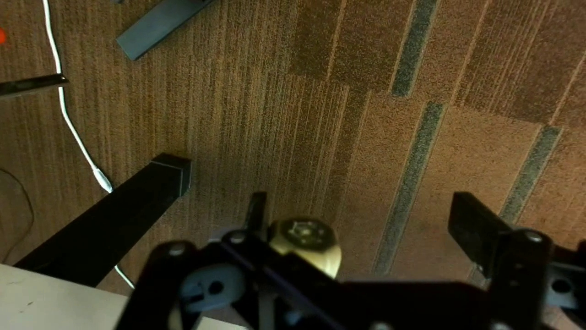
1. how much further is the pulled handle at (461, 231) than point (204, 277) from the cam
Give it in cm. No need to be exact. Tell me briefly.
This photo doesn't show any pulled handle.
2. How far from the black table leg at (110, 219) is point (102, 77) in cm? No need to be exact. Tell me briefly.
The distance is about 51 cm.
